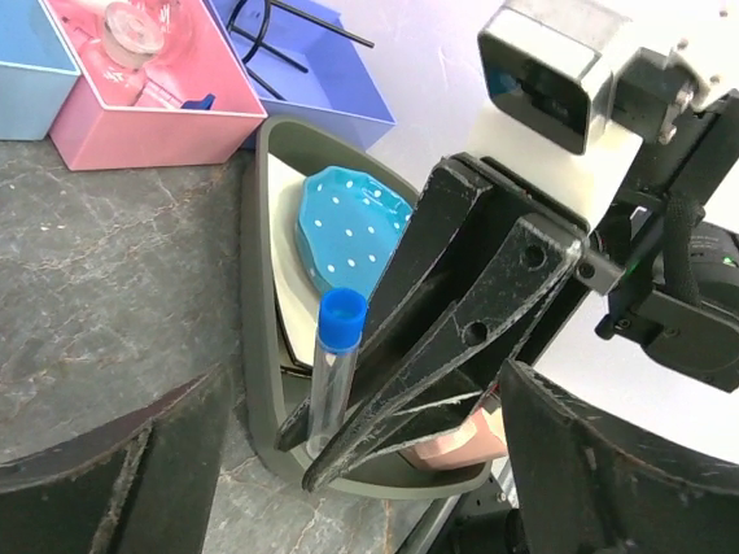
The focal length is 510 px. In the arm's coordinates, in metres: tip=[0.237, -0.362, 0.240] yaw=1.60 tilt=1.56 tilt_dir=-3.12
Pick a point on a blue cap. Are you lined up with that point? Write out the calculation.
Blue cap: at (344, 308)
Where the gripper would land if it went straight down: (341, 392)
Offset right in the picture ~ -0.021 m
Offset up in the picture ~ 0.007 m
Picture right, in the arm's axes = (cos(yaw), sin(yaw)) = (cos(1.60), sin(1.60)) = (-0.029, 1.000)
Picture up, in the arm's axes = (-sin(yaw), cos(yaw)) = (-1.000, -0.029)
Move = offset right * picture right + offset up * picture up = -0.021 * (-0.029, 1.000) + 0.007 * (-1.000, -0.029) = (-0.006, -0.021) m
Goal = tip + move = (0.237, -0.362) + (-0.006, -0.021) = (0.231, -0.383) m
Distance to move = sqrt((-0.006)**2 + (-0.021)**2) = 0.022 m
Lined up (within 0.02 m)? 0.022 >= 0.02, so no
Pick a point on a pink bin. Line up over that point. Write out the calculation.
Pink bin: at (96, 135)
Where the gripper would land if it went straight down: (341, 392)
Offset right in the picture ~ -0.091 m
Offset up in the picture ~ 0.227 m
Picture right, in the arm's axes = (cos(yaw), sin(yaw)) = (cos(1.60), sin(1.60)) = (-0.029, 1.000)
Picture up, in the arm's axes = (-sin(yaw), cos(yaw)) = (-1.000, -0.029)
Move = offset right * picture right + offset up * picture up = -0.091 * (-0.029, 1.000) + 0.227 * (-1.000, -0.029) = (-0.224, -0.098) m
Goal = tip + move = (0.237, -0.362) + (-0.224, -0.098) = (0.013, -0.460) m
Distance to move = sqrt((-0.224)**2 + (-0.098)**2) = 0.244 m
Lined up before the move (within 0.02 m)? 0.244 >= 0.02, so no
